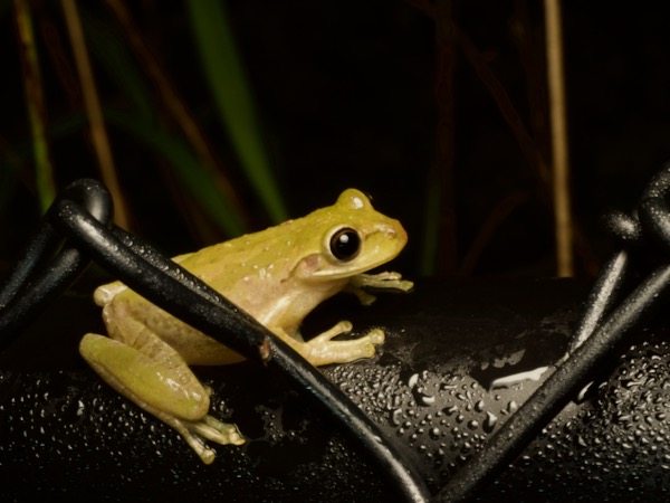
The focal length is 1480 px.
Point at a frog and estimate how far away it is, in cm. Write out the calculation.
Pixel: (262, 294)
Opposite edges: (111, 386), (401, 225)
Span in pixels = sqrt((401 - 111)^2 + (386 - 225)^2) = 332 px
Physical span ≈ 4.2 cm
Distance = focal length * physical span / span in pixels = 1480 * 4.2 / 332 = 18.7 cm
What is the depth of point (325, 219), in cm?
20.2
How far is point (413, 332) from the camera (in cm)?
14.5
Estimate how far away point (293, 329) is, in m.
0.182
